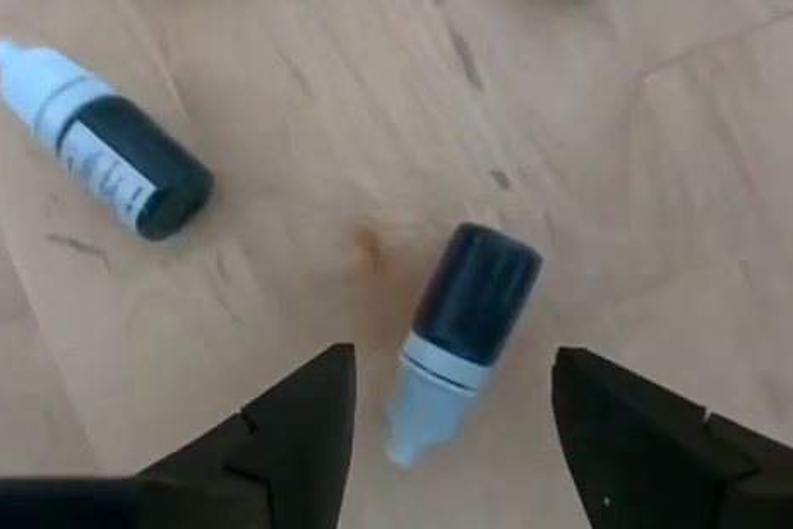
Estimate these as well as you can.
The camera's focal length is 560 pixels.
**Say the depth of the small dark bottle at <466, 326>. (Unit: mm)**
Somewhere near 108 mm.

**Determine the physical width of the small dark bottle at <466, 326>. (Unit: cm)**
Best guess: 1.8 cm.

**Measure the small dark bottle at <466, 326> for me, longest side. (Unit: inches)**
Approximately 2.2 in.

